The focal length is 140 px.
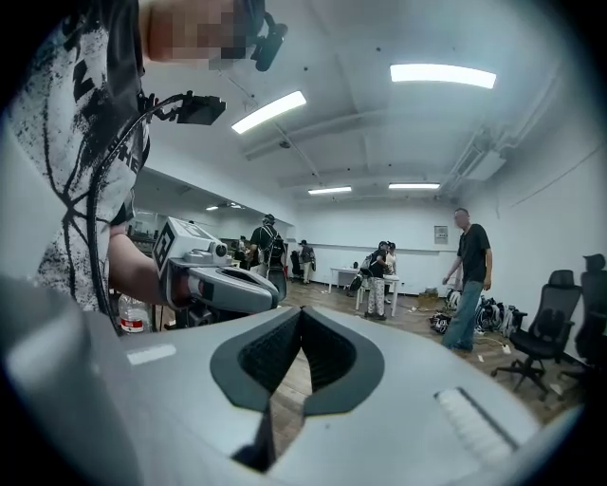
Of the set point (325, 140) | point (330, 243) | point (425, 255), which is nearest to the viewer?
point (325, 140)

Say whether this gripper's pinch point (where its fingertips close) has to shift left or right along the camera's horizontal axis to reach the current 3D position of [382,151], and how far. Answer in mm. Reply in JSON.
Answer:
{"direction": "right", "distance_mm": 1733}

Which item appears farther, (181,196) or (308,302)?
(181,196)

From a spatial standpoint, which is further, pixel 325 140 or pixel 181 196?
pixel 181 196

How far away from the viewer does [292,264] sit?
5.297 meters

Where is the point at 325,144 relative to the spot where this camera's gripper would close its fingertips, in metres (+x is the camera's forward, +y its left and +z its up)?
(2.688, -0.481, 2.105)

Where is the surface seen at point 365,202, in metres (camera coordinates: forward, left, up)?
(4.464, -2.035, 1.193)

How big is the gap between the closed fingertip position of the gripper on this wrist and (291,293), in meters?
3.699

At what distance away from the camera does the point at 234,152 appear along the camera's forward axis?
2946 millimetres

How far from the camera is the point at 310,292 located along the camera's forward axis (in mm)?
3781

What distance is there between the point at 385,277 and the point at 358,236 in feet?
7.348

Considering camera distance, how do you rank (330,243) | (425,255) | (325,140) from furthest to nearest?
(330,243), (425,255), (325,140)

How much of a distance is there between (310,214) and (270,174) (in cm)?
206.5

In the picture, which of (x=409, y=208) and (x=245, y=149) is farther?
(x=409, y=208)

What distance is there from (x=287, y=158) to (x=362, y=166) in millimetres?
1917

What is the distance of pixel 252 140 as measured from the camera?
280.1 cm

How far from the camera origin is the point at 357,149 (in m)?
2.762

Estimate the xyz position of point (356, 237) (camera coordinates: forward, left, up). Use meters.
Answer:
(4.556, -1.709, 0.031)

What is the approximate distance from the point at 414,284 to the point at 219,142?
6298 mm

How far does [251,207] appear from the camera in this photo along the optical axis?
141.50 inches

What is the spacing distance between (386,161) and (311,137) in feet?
6.199

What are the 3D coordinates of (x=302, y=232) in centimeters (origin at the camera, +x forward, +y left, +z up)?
(546.3, 7.6, 25.4)

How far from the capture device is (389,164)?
2984 mm

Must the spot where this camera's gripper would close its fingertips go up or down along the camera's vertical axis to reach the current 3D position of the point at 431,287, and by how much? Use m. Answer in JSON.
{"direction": "down", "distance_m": 1.368}

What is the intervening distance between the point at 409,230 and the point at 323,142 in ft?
11.347

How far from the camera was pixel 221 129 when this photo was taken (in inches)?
94.87

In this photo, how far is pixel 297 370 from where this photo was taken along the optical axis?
3.573 feet
